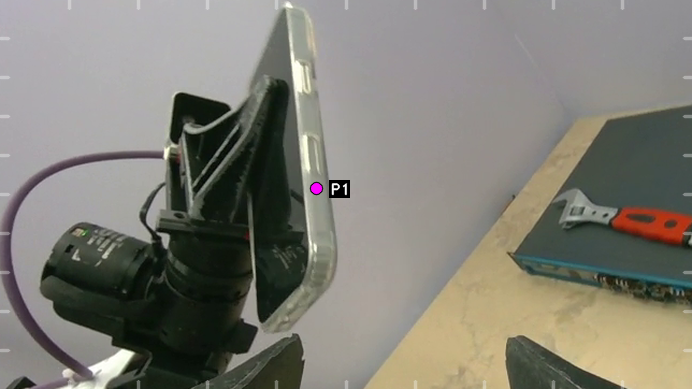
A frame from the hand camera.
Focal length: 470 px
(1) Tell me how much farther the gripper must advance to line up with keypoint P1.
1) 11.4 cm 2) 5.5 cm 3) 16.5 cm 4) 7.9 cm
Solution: 2
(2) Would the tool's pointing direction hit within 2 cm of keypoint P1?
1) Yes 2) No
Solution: 2
